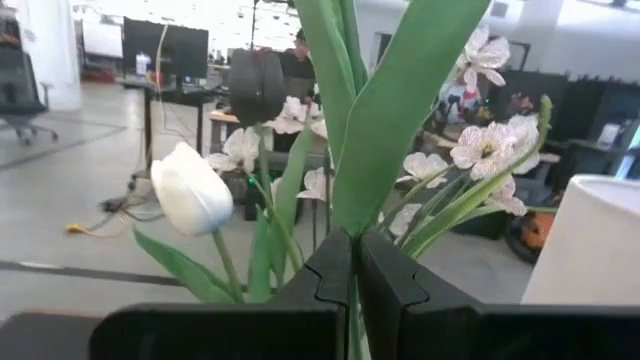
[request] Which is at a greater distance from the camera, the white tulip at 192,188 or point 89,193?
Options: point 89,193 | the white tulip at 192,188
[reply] point 89,193
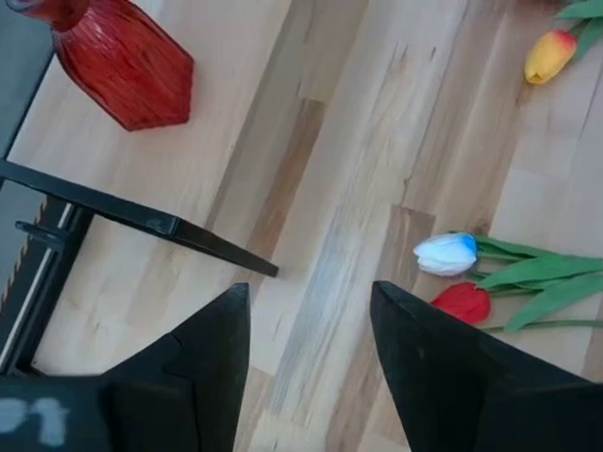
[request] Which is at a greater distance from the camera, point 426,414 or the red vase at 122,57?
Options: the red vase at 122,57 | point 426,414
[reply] the red vase at 122,57
